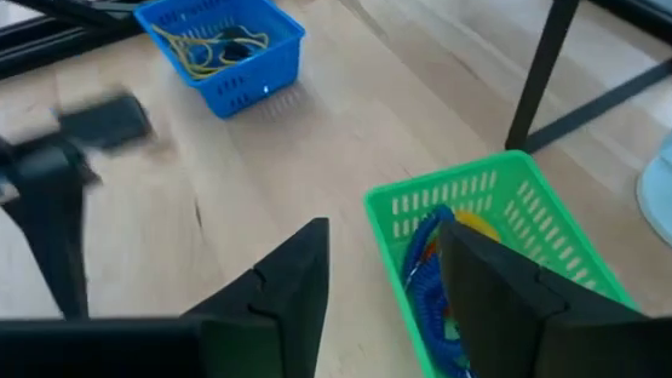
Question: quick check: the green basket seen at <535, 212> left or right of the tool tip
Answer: right

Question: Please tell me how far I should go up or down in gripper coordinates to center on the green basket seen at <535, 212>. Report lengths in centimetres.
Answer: 6.0 cm down

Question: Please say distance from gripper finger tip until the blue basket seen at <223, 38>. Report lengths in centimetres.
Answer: around 39.0 cm

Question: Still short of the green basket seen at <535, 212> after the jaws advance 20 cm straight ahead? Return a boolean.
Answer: false

